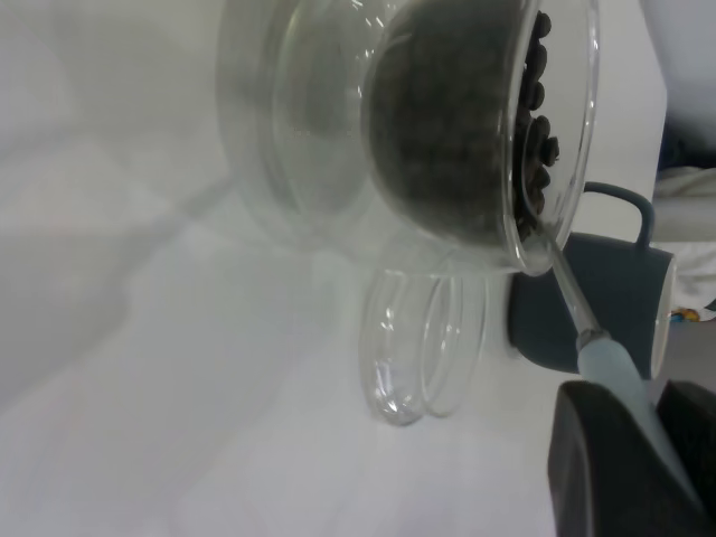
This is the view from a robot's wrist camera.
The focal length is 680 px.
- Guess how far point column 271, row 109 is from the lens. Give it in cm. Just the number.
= 21.1
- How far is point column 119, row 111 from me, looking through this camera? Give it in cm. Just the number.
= 16.6
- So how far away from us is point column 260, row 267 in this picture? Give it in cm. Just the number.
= 22.1
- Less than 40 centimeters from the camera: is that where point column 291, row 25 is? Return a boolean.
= true
